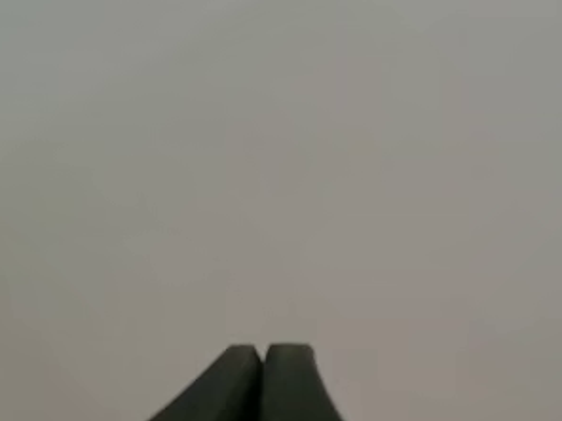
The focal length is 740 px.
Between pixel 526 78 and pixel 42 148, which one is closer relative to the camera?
pixel 526 78

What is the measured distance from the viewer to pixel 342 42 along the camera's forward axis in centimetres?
30.5

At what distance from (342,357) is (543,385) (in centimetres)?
11.0

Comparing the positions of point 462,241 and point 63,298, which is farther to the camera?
point 63,298

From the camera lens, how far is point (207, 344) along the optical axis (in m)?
0.40

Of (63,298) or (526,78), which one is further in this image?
(63,298)

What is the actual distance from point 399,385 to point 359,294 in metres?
0.07

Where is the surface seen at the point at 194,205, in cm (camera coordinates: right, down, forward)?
(-4.0, -0.3, 35.6)

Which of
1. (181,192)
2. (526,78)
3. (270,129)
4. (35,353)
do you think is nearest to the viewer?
(526,78)

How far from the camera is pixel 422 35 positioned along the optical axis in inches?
11.76

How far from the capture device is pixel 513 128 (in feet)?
1.03

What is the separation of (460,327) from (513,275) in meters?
0.04

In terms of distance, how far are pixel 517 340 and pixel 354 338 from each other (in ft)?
0.28

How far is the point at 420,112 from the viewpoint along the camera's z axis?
12.48 inches

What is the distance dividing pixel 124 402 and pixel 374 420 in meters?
0.14

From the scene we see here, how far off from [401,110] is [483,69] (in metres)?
0.04

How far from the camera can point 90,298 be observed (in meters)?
0.39

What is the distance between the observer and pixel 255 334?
39.4 centimetres

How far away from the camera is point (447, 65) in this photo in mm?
304

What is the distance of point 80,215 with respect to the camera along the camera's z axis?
0.37m

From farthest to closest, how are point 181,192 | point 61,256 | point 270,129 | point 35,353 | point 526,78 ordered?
point 35,353, point 61,256, point 181,192, point 270,129, point 526,78

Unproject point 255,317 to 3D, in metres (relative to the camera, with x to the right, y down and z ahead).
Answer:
(-0.012, 0.055, 0.388)

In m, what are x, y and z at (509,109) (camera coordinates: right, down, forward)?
(0.099, -0.044, 0.311)
